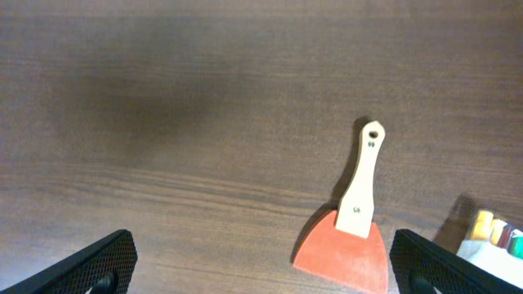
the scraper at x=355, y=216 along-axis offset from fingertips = 0.153 meters
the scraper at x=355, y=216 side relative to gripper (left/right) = Right
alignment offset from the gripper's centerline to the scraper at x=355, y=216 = 0.102 meters right, 0.113 meters down
